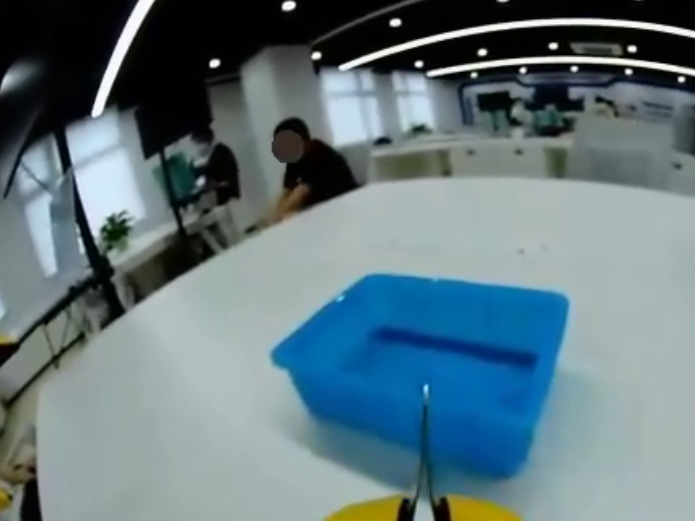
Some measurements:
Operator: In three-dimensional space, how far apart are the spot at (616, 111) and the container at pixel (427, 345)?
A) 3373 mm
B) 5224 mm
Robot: B
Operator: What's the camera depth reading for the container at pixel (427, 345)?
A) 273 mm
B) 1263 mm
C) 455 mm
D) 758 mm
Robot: A
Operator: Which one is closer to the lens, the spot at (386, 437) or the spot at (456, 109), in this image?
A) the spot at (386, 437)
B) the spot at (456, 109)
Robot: A
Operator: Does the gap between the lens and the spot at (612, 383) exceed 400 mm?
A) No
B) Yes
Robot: A
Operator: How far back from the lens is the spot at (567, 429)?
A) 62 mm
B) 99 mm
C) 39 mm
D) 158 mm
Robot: D
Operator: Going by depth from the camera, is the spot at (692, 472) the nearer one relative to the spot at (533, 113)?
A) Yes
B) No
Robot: A
